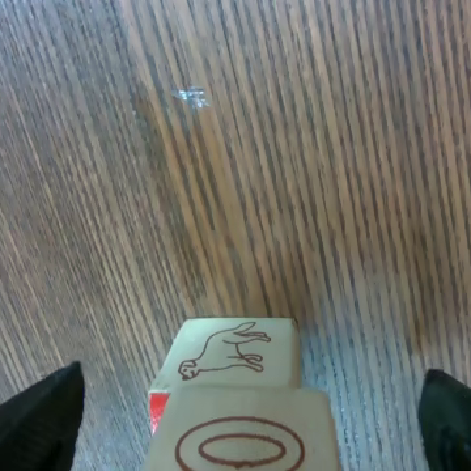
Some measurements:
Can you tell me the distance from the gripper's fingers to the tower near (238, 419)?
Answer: The gap is 2.4 centimeters.
